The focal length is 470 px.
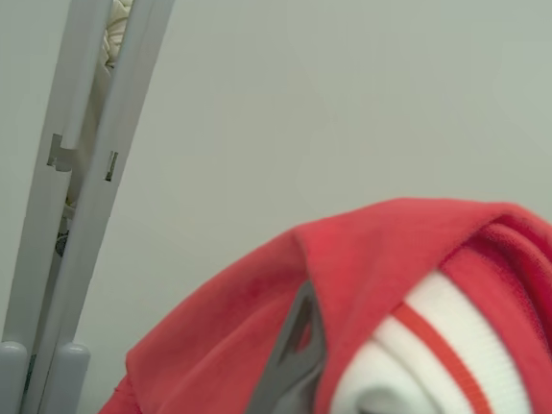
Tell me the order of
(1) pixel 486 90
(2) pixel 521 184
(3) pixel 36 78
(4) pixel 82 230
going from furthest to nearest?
(2) pixel 521 184 > (1) pixel 486 90 > (4) pixel 82 230 > (3) pixel 36 78

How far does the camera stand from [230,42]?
532mm

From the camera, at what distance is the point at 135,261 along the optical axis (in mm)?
598

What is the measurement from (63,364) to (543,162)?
758 mm

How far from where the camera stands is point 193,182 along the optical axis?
581 mm

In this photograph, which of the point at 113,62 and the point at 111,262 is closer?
the point at 113,62

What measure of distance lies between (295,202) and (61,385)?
398 mm

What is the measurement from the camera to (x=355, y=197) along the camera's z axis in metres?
0.646

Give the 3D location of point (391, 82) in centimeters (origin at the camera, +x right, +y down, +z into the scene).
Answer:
(14.2, -15.1, 59.7)

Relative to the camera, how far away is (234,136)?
1.876 feet

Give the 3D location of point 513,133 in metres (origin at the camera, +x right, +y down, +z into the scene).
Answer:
(0.344, -0.109, 0.680)

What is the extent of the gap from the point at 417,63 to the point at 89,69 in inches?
14.53

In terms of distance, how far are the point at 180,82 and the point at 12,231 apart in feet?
0.816

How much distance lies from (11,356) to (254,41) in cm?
48.0

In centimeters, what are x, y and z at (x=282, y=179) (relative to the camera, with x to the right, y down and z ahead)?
(1.0, -3.5, 60.8)

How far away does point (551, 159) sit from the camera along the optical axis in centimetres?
72.1

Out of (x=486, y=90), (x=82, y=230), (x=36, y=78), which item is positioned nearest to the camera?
(x=36, y=78)

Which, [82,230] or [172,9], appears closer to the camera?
[172,9]

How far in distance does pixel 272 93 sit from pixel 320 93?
0.190 feet

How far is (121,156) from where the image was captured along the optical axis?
1.824 feet

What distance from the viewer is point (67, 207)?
1.840 ft

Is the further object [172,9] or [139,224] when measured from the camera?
[139,224]

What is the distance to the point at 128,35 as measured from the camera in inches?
20.16
